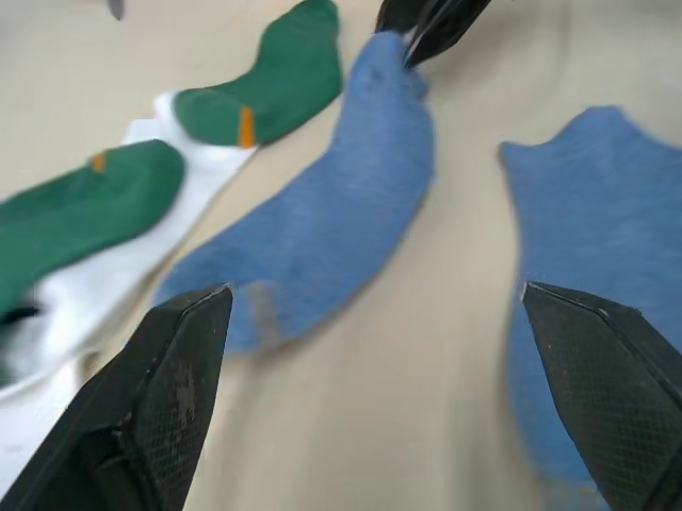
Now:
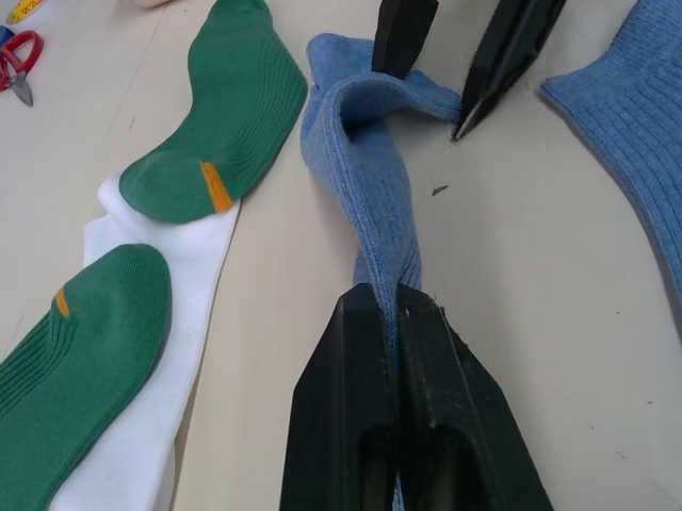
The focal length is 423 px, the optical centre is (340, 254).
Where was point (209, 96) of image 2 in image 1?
[268, 65]
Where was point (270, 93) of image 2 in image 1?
[314, 80]
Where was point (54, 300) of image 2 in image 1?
[92, 159]
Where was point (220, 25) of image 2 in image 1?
[298, 18]
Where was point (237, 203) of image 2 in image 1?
[257, 145]
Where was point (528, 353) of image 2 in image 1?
[408, 299]
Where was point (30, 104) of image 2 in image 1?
[119, 19]
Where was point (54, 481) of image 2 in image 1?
[49, 269]
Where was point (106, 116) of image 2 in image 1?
[179, 50]
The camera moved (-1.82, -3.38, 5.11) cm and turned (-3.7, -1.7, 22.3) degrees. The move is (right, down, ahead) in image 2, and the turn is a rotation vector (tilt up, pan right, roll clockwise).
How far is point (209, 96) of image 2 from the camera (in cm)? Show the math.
In image 1: (268, 65)
Lens distortion: small
With the camera's turn undone = (268, 65) rotated by (3.7, 1.7, -22.3) degrees = (206, 74)
Shift in y = 74 - 96 = -22 px
Pixels from centre = 74 - 254 = -180 px
Depth = (focal length * move down - pixels from centre * move ahead) / shift = (423 * (-3.38) - (-180) * 5.11) / (-22) = (-1429.74 - (-919.8)) / (-22) = -509.94 / (-22) = 23.2 cm
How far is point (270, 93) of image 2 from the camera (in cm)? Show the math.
In image 1: (314, 80)
Lens distortion: small
With the camera's turn undone = (314, 80) rotated by (3.7, 1.7, -22.3) degrees = (255, 70)
Shift in y = 70 - 93 = -23 px
Pixels from centre = 70 - 254 = -184 px
Depth = (focal length * move down - pixels from centre * move ahead) / shift = (423 * (-3.38) - (-184) * 5.11) / (-23) = (-1429.74 - (-940.24)) / (-23) = -489.5 / (-23) = 21.3 cm
